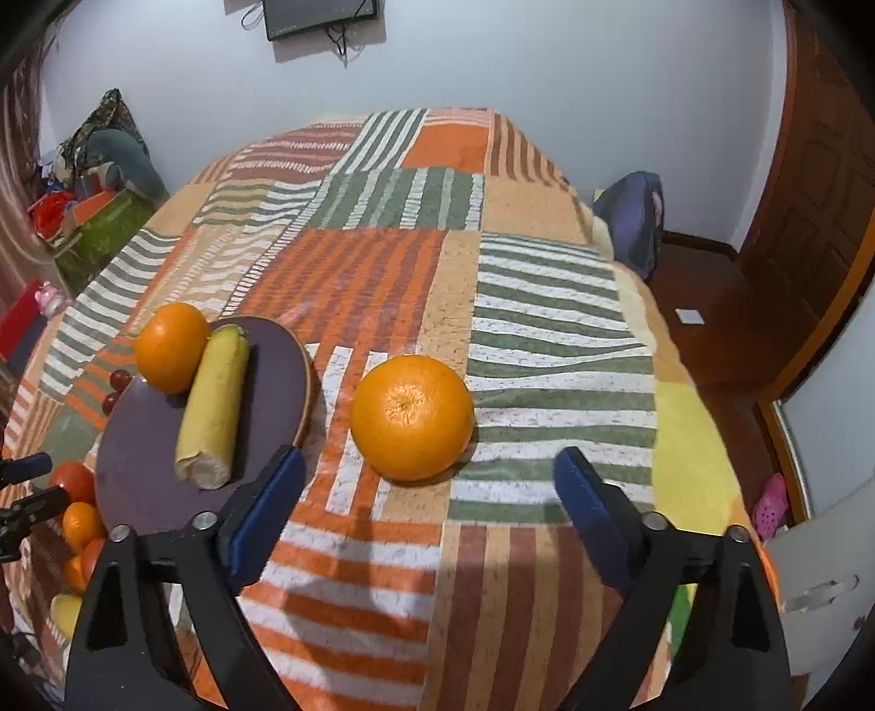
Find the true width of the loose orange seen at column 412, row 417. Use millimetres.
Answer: 61
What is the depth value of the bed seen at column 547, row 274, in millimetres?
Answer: 268
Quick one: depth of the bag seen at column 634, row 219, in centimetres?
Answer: 99.9
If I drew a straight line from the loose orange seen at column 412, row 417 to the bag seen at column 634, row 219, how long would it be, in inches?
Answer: 50.2
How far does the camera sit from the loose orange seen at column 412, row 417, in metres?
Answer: 0.151
